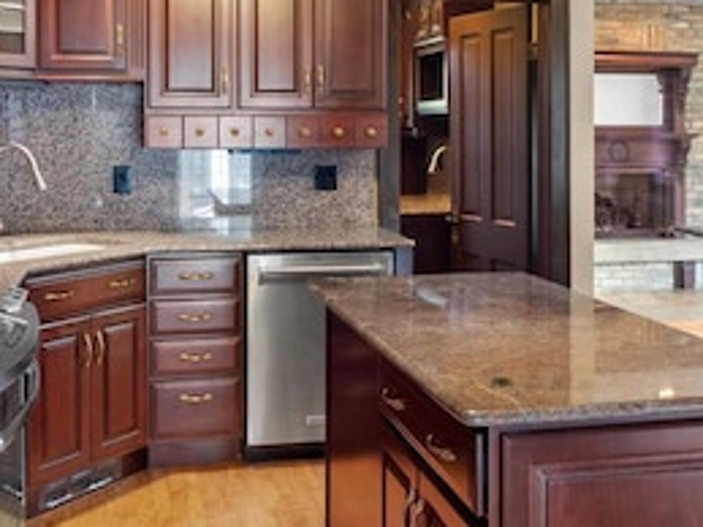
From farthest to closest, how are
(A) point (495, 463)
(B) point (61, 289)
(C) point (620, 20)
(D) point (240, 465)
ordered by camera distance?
(C) point (620, 20), (D) point (240, 465), (B) point (61, 289), (A) point (495, 463)

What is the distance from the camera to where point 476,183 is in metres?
5.10

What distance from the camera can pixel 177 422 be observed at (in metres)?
3.80

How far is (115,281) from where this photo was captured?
3.52 meters

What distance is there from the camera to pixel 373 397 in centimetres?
233

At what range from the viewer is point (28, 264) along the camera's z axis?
3.18m

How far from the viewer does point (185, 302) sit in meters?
3.71

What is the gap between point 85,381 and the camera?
345 centimetres

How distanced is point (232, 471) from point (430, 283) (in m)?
1.46

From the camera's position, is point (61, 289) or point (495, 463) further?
point (61, 289)

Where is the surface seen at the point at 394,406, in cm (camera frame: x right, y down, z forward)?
(9, 31, 214)

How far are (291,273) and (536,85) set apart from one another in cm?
167

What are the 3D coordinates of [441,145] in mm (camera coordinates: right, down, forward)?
(623, -834, 6571)

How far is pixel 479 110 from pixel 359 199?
1091mm

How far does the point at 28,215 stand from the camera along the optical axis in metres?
4.04

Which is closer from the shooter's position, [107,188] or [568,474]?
[568,474]

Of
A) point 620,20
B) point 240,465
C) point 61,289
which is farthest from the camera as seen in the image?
point 620,20

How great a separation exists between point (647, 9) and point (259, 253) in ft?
17.9

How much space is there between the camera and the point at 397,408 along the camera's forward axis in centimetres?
212

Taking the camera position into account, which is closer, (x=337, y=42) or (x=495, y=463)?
(x=495, y=463)

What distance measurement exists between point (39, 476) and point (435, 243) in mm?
3224

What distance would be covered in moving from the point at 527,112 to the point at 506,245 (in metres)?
0.68

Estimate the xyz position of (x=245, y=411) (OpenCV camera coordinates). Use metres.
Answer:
(-0.42, 0.57, 3.87)
